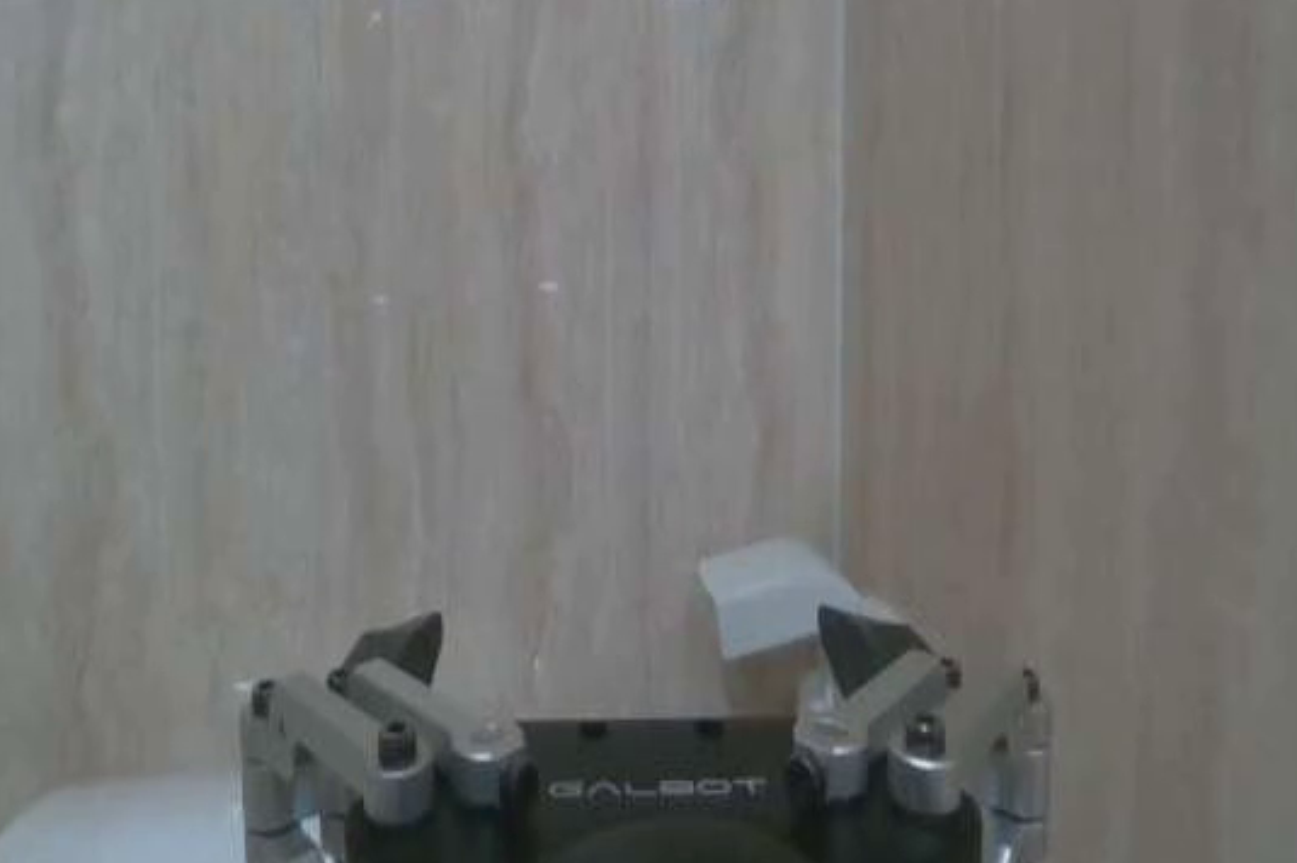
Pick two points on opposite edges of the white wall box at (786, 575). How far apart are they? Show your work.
Real span ≈ 8.9 cm
Opposite edges: (776, 539), (806, 641)
Span in pixels = √((806 - 776)² + (641 - 539)²) = 106 px
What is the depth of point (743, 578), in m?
0.623
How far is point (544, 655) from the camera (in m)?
0.721
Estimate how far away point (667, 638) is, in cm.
73.1
